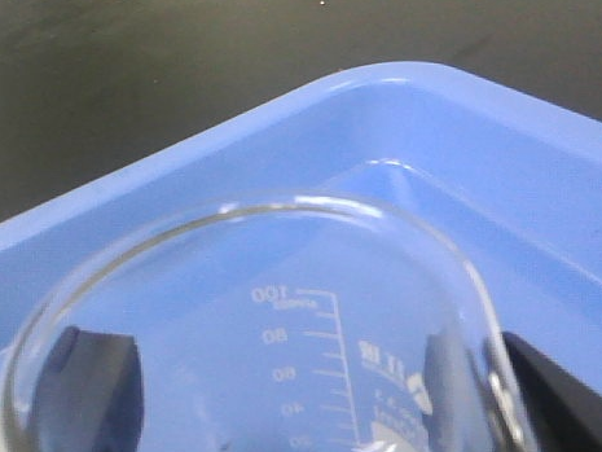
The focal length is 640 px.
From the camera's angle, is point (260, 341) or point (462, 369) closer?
point (462, 369)

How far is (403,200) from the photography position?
0.212m

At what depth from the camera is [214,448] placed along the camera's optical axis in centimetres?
13.7

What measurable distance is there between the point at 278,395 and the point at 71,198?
9.6 cm

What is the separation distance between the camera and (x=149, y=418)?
0.134m

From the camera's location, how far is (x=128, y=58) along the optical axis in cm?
37.9

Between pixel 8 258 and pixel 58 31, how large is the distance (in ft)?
1.059

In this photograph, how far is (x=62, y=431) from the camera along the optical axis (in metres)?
0.087

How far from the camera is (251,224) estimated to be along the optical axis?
121mm

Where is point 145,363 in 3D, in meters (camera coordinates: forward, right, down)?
(0.181, -0.044, 0.039)

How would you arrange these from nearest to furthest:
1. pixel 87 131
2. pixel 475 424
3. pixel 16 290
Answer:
pixel 475 424, pixel 16 290, pixel 87 131

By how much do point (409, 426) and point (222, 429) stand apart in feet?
0.132

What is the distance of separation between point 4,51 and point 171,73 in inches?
6.58

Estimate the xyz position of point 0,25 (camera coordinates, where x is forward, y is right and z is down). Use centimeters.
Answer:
(49.9, -23.6, -15.8)

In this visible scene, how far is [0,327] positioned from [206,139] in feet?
0.268

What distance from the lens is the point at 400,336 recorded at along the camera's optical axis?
0.117m

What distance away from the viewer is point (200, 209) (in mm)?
196

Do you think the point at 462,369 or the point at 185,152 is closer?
the point at 462,369

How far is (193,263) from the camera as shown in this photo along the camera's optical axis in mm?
140

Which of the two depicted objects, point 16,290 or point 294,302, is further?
point 16,290

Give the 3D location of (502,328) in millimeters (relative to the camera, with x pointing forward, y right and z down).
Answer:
(174, 54, 27)

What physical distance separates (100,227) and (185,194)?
0.089 ft

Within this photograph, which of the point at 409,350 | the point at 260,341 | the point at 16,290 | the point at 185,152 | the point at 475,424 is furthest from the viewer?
the point at 185,152
